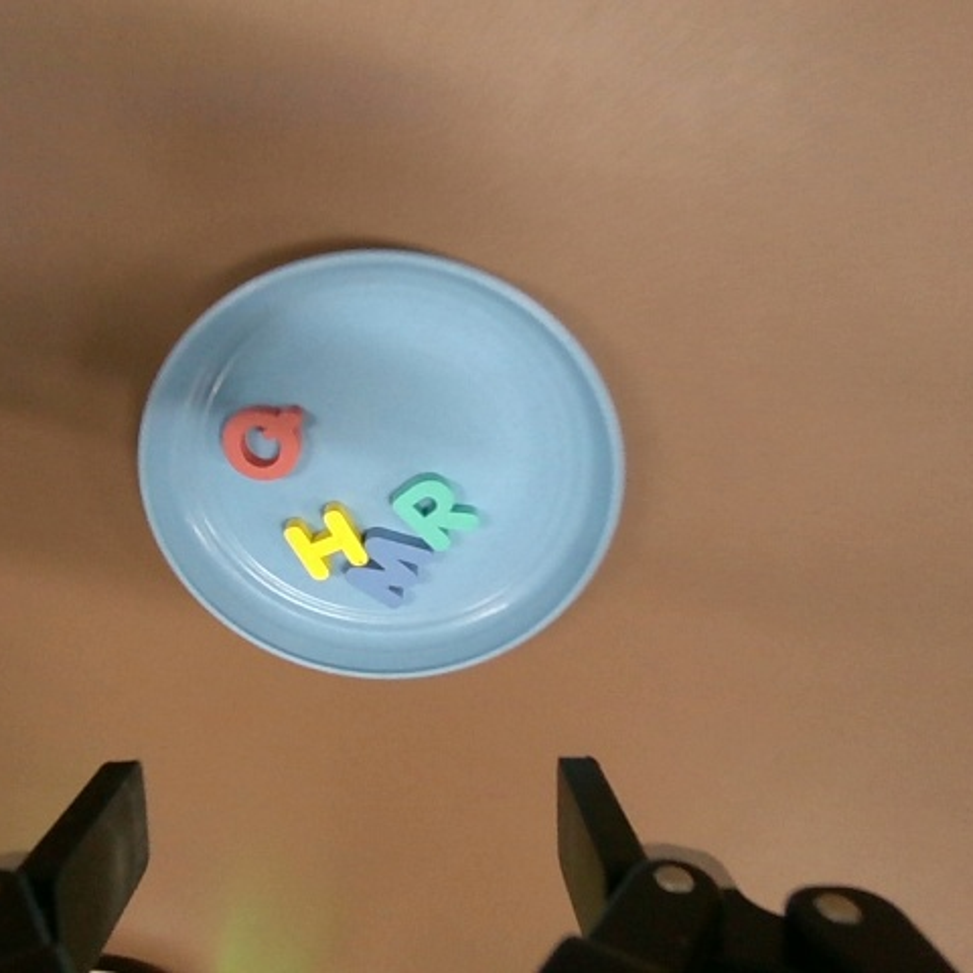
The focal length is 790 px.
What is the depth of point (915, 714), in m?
0.402
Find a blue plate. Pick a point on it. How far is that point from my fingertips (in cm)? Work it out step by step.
Where the fingertips would meet: at (352, 775), depth ~ 16.4 cm
Blue plate: at (420, 365), depth ~ 31.6 cm
Forward = object depth - fingertip depth = 31.6 - 16.4 = 15.2 cm
Right of the fingertips ~ 1.7 cm
Down from the fingertips ~ -10.9 cm
Distance = sqrt(forward**2 + right**2 + down**2) = sqrt(15.2**2 + 1.7**2 + (-10.9)**2) = 18.8 cm
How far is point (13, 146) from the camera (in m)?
0.284
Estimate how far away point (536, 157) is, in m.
0.281
